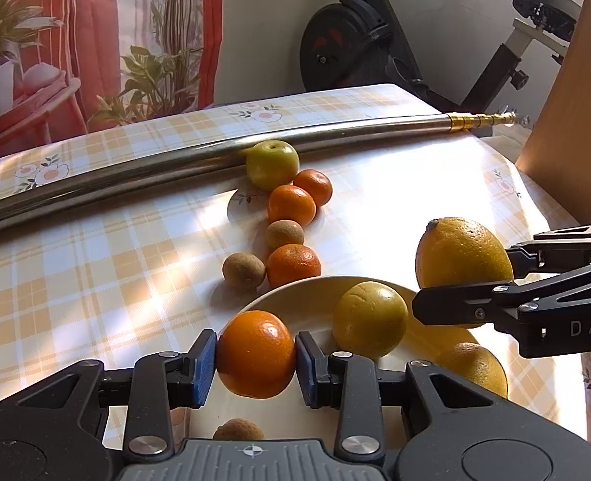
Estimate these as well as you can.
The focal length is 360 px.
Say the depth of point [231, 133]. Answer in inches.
approx. 16 inches
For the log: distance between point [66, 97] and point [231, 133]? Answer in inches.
approx. 16 inches
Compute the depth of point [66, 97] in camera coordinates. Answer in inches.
approx. 22 inches
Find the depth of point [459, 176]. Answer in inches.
approx. 17 inches
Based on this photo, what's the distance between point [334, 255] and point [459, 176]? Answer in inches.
approx. 10 inches
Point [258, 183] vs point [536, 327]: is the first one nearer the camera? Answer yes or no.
no
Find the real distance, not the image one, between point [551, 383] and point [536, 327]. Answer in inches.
approx. 8 inches
